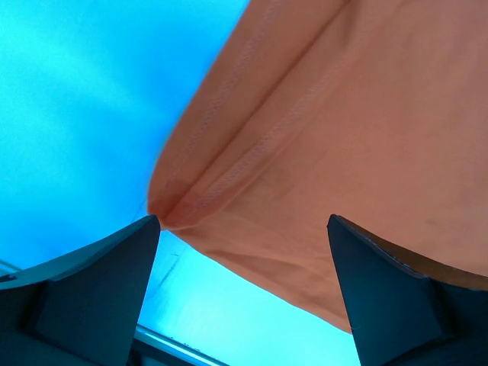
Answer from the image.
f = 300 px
**Estimate the left/right move needed to align the gripper with the orange cloth at (345, 108). Use centimeters. Answer in a sentence.**
The sideways correction needed to align the end effector with the orange cloth at (345, 108) is 6.6 cm to the right.

**What distance along the pointing axis separates the jaws from the orange cloth at (345, 108) in centimeters? Answer in a sentence.**
Along the tool axis, the orange cloth at (345, 108) sits beyond the tool tip by 8.1 cm.

